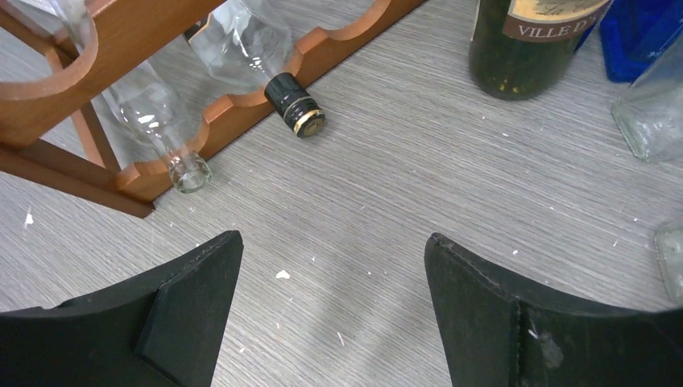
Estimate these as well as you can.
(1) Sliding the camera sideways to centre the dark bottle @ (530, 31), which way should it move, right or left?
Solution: right
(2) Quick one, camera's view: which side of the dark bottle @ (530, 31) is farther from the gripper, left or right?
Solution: right
